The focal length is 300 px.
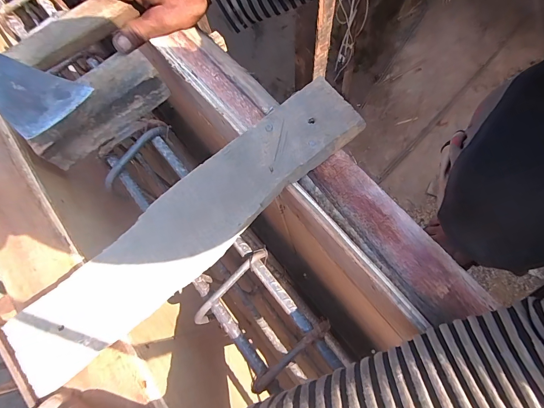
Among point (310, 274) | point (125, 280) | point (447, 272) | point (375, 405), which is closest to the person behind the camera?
point (375, 405)

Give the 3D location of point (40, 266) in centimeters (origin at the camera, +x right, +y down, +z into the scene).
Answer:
(-20.5, 5.8, 29.4)

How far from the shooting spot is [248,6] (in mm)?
355

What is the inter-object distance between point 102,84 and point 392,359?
384 millimetres

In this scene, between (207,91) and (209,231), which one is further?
(207,91)

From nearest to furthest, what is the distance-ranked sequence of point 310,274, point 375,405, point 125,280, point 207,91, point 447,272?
point 375,405, point 447,272, point 125,280, point 207,91, point 310,274

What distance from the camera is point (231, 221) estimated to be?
26.1cm

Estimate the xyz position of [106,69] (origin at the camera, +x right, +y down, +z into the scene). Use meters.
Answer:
(-0.178, -0.147, 0.356)

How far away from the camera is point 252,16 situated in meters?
0.371

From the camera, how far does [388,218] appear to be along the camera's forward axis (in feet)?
0.848

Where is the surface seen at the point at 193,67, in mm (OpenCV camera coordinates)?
(-81, -146, 337)

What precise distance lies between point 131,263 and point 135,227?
0.031m

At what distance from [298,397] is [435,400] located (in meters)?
0.085

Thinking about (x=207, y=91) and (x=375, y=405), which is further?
(x=207, y=91)

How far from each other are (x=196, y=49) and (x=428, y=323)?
13.97 inches

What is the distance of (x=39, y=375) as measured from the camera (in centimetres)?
24.6

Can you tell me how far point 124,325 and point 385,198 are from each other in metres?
0.246

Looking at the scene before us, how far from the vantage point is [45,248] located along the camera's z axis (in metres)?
0.298

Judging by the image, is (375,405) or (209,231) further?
(209,231)

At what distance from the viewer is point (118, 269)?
0.261 m

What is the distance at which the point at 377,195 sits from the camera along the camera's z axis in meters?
0.267

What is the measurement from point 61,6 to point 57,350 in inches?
18.77

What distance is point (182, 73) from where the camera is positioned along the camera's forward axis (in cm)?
33.7
